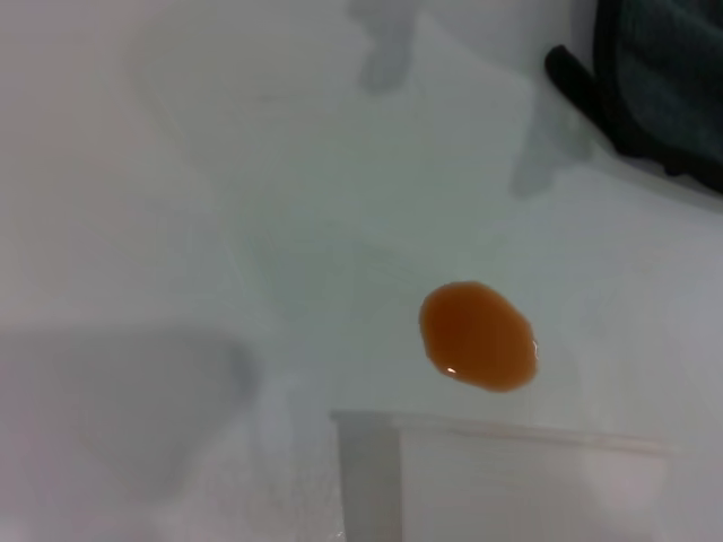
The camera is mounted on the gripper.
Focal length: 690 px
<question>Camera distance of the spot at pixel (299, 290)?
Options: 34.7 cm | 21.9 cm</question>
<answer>21.9 cm</answer>
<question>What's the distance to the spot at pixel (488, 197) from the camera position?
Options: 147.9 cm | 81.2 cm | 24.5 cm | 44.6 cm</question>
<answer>24.5 cm</answer>
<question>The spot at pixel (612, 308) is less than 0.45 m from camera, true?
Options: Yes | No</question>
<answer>Yes</answer>
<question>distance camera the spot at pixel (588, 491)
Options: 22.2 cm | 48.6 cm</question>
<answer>22.2 cm</answer>
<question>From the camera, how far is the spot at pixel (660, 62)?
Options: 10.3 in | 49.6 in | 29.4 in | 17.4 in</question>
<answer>10.3 in</answer>
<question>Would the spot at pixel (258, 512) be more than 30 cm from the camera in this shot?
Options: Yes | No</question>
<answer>No</answer>
